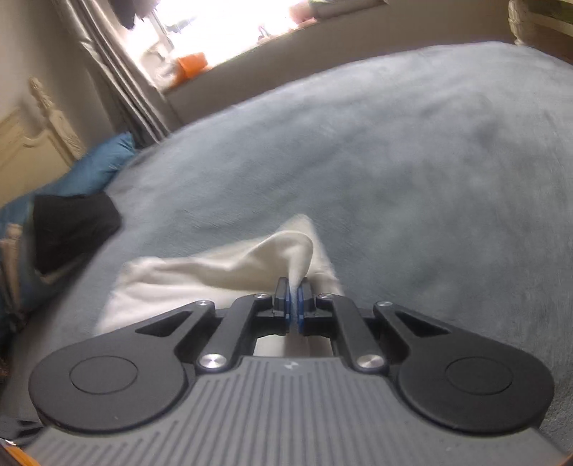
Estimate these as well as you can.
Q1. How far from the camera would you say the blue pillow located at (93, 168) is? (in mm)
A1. It's about 866 mm away.

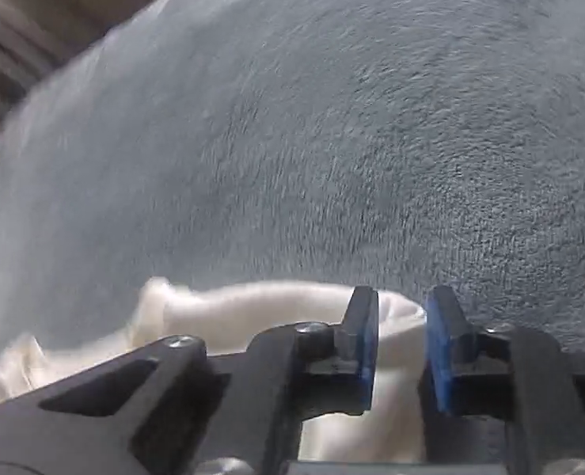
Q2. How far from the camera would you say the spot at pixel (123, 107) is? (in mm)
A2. It's about 406 mm away.

